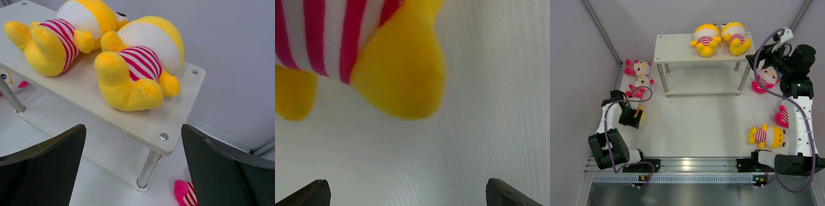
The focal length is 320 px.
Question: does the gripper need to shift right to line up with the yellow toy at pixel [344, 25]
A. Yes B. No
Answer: B

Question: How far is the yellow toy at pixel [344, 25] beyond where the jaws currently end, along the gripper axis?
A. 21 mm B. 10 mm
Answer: B

